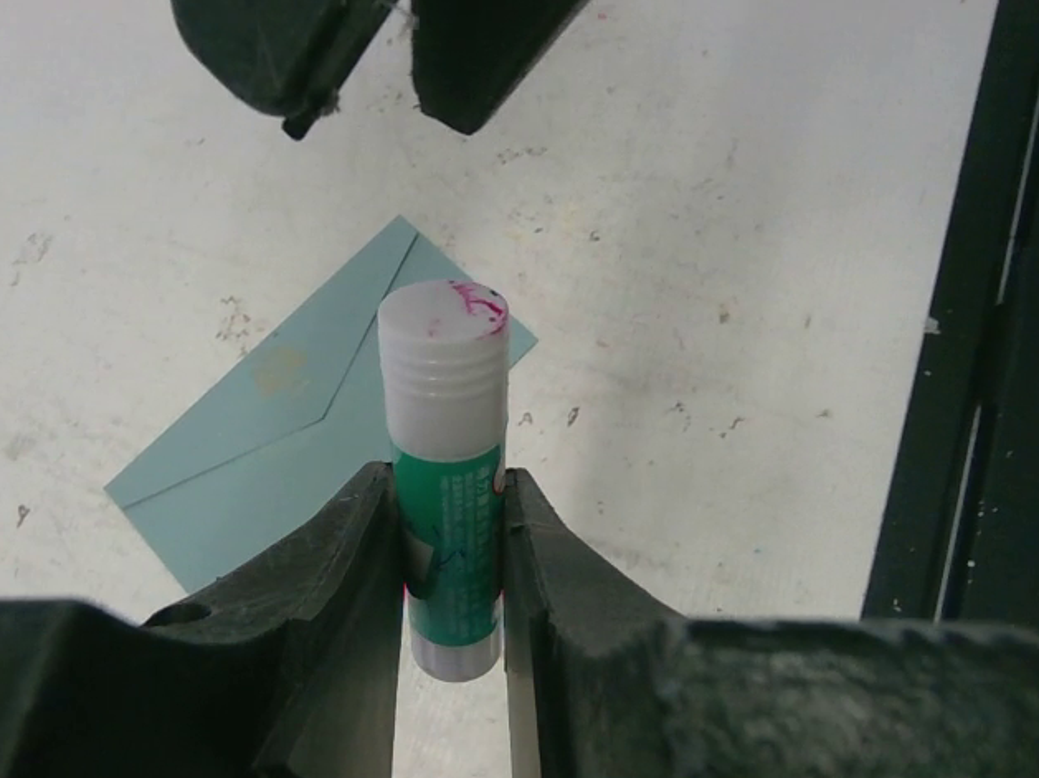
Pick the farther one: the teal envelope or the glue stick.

teal envelope

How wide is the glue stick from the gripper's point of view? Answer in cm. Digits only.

1.8

